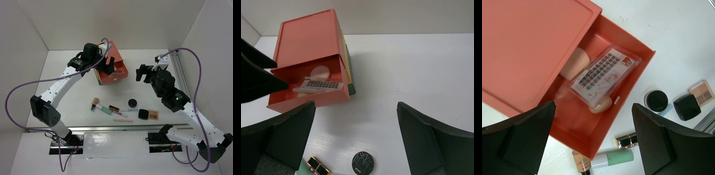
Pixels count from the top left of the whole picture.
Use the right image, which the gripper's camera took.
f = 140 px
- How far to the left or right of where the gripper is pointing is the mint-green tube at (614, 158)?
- About 1.9 in right, I think.
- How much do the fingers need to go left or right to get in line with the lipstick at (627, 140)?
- 3.4 in right or so.
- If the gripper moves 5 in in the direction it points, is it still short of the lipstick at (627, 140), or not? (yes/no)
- No.
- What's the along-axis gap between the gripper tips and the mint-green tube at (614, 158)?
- 0.6 in forward.
